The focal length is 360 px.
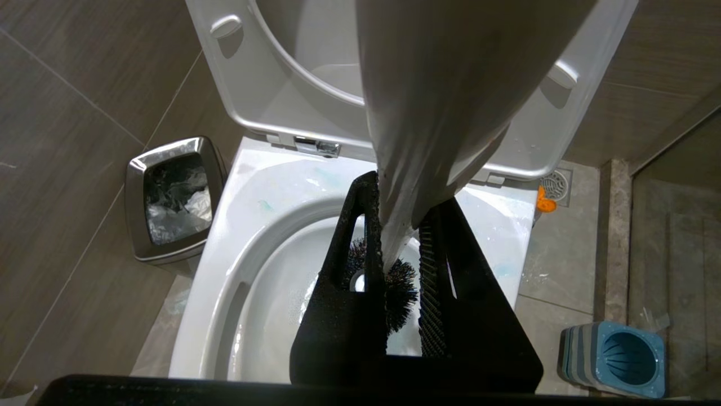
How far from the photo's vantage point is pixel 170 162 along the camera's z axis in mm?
688

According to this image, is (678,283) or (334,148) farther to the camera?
(678,283)

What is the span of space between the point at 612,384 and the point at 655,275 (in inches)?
12.14

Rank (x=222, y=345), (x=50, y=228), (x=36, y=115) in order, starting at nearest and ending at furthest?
(x=222, y=345) < (x=36, y=115) < (x=50, y=228)

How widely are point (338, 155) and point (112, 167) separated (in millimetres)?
458

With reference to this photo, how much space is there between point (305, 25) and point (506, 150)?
0.236 m

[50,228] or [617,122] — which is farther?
[617,122]

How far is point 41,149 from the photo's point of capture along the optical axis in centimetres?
54.0

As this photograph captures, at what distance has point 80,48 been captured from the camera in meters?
0.556

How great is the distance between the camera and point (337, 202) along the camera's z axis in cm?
48.0

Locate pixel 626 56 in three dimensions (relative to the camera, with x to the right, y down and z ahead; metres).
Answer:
(0.453, -0.256, 0.606)

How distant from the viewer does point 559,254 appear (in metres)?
0.828

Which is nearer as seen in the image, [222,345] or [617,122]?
[222,345]

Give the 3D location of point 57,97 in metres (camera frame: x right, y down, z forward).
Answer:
(-0.455, -0.164, 0.542)

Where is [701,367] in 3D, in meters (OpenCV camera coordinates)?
(0.501, 0.236, 0.526)

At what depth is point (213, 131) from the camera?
2.928 ft

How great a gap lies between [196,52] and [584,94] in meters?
0.757

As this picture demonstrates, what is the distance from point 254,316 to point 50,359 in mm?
434

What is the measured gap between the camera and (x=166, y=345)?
0.828 meters

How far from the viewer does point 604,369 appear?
0.581m

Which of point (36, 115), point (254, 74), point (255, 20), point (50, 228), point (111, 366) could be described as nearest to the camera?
point (255, 20)

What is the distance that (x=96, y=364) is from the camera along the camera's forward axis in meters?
0.727

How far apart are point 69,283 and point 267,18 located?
60.6 centimetres
